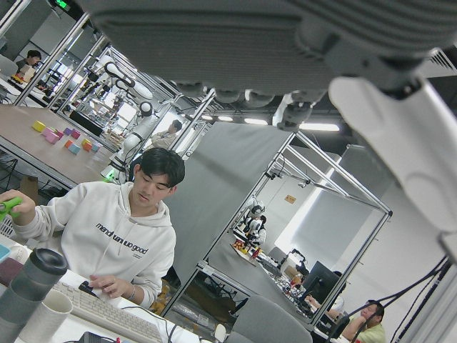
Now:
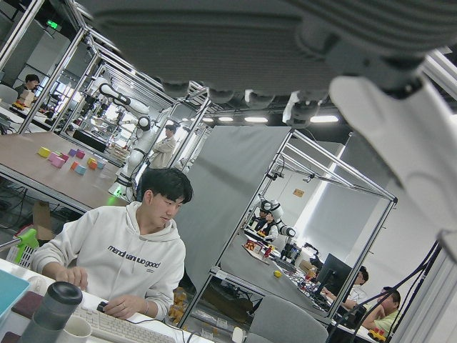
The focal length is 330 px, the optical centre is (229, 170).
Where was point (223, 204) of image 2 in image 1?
[217, 199]
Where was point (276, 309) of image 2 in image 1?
[262, 310]
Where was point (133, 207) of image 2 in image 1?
[126, 187]
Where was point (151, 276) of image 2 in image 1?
[137, 261]
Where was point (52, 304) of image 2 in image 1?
[33, 272]
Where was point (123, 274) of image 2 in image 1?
[109, 255]
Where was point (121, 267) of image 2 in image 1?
[107, 248]
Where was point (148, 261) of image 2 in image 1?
[136, 246]
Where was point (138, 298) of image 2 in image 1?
[123, 281]
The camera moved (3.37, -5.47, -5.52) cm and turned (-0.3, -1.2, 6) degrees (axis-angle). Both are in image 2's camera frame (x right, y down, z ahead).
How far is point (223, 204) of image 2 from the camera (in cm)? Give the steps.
Same point in image 1: (217, 199)
Lens distortion: small
Without the rotation = (217, 199) rotated by (0.3, 1.2, -6) degrees = (227, 198)
Disparity in y = 198 - 204 = -6 px, too small to triangulate
Depth: about 283.1 cm
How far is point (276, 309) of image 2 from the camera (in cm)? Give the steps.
Same point in image 1: (262, 310)
Lens distortion: small
Without the rotation = (262, 310) rotated by (0.3, 1.2, -6) degrees = (283, 304)
Disparity in x = 283 - 276 = 7 px, too small to triangulate
Depth: about 204.2 cm
